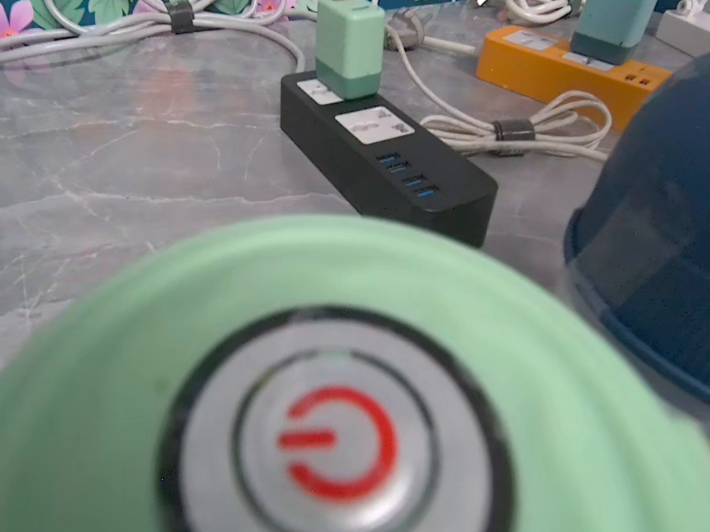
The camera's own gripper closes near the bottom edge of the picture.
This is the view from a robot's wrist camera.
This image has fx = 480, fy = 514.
- which direction should the robot hand go, and how much, to face the teal charger block seen at (348, 18) straight on
- right: 0.5 in and up: 3.0 in
